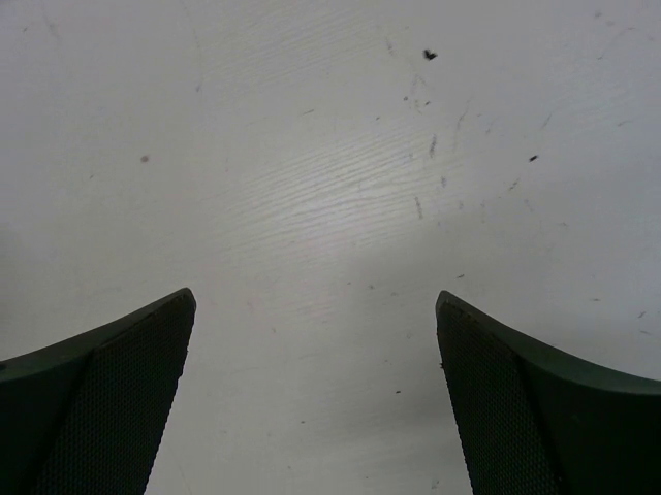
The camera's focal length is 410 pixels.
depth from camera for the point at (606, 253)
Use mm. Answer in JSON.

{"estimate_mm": 256}

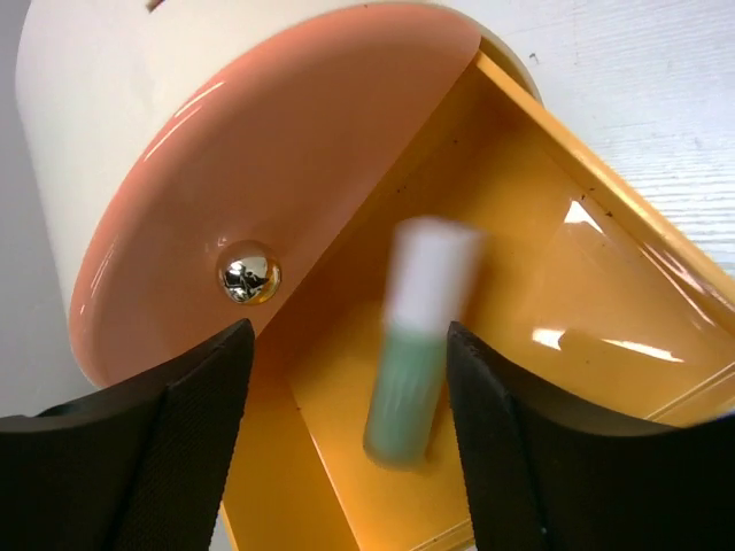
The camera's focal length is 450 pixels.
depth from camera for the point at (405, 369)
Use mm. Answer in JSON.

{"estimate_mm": 213}

